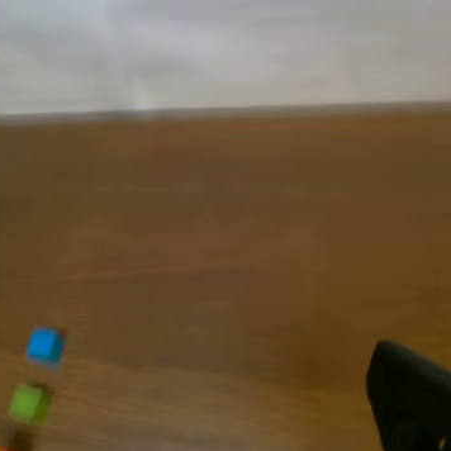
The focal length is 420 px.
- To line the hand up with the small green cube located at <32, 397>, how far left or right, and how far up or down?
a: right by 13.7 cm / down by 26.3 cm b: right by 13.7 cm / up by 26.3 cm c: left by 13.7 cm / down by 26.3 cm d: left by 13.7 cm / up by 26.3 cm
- c
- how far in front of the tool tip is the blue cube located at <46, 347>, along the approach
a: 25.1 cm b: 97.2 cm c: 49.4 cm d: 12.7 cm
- a
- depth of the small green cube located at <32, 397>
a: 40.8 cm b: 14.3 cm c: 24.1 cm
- a
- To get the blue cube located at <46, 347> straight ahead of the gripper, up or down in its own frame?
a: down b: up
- a
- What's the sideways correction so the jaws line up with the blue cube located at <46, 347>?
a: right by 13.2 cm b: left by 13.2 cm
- b
